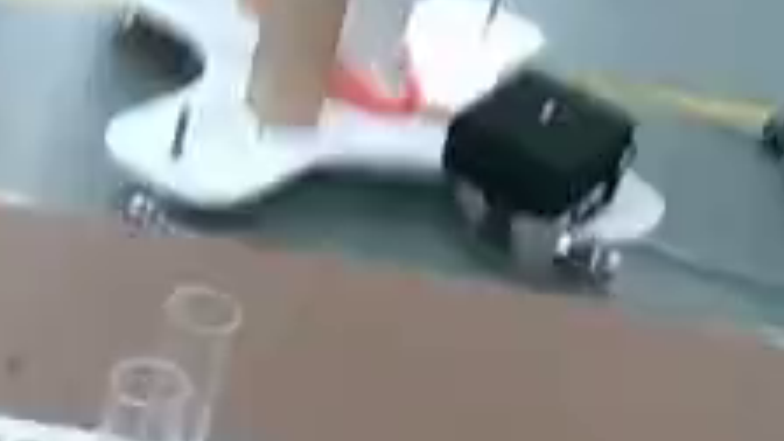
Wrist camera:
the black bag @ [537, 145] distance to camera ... 191.9 centimetres
